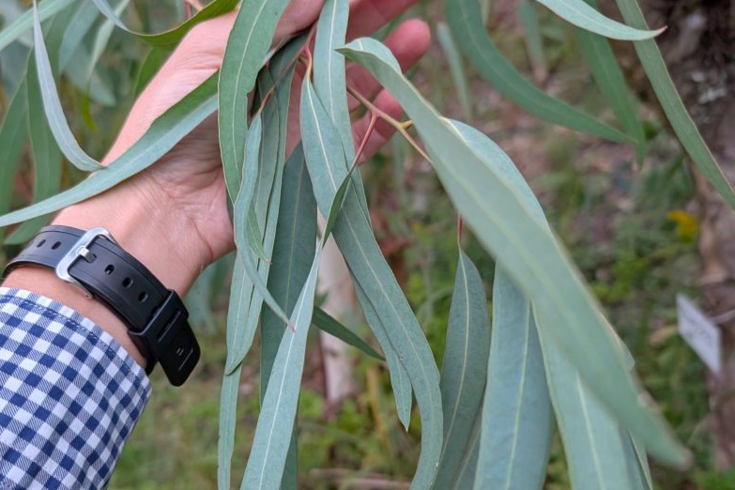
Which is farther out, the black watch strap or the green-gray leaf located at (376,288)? The black watch strap
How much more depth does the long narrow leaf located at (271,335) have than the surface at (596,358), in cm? Around 12.1 centimetres
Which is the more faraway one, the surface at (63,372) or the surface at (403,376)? The surface at (63,372)
